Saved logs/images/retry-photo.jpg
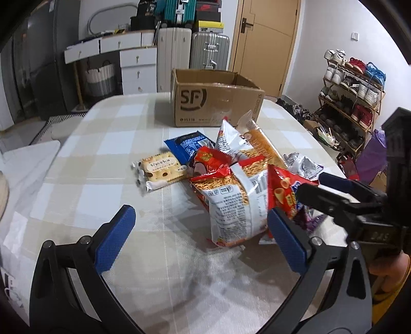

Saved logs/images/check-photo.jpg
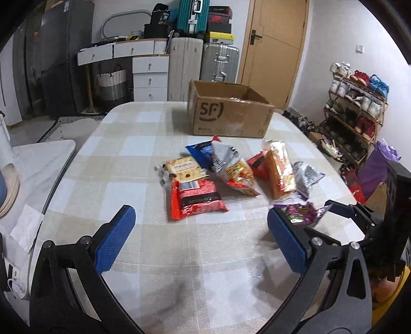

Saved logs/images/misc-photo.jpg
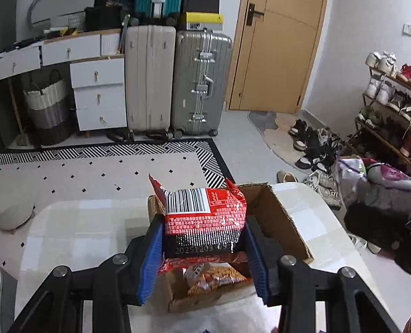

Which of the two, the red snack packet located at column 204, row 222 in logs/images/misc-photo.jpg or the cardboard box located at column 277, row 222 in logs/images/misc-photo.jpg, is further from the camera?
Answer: The cardboard box.
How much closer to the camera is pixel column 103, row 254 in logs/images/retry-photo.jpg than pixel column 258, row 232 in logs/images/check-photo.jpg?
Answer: 18.5 cm.
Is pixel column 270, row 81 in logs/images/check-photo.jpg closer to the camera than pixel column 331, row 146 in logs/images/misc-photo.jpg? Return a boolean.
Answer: False
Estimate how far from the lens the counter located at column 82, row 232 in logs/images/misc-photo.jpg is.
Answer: 41.1 cm.
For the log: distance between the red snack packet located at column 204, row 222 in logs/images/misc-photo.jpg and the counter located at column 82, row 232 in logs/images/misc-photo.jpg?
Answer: 42.6 cm.
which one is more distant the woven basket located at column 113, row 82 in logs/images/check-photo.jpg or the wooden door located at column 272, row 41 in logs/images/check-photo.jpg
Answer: The wooden door.
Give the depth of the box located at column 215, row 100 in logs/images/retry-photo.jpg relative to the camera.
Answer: 36.9 cm.
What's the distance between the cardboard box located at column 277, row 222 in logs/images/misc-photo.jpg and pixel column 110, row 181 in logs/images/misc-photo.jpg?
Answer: 110.9 cm.
